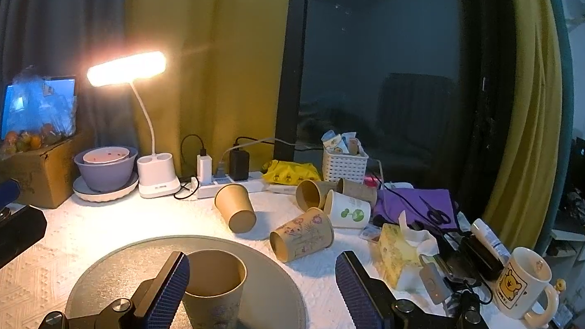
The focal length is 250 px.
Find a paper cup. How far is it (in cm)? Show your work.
Pixel: (307, 234)
Opposite edges: (273, 250), (330, 222)
Apparent size = sqrt((330 - 273)^2 + (250 - 222)^2) = 64 px
Physical size: about 10.1 cm
Depth = focal length * physical size / apparent size = 250 * 10.1 / 64 = 39.5 cm
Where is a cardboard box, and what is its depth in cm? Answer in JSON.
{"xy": [46, 172], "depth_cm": 40.2}
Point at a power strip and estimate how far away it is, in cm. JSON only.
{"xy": [255, 183], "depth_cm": 62.3}
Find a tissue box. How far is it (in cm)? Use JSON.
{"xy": [399, 267], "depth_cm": 31.2}
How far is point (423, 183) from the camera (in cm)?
99.5
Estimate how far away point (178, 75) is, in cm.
51.8
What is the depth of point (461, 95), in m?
0.815
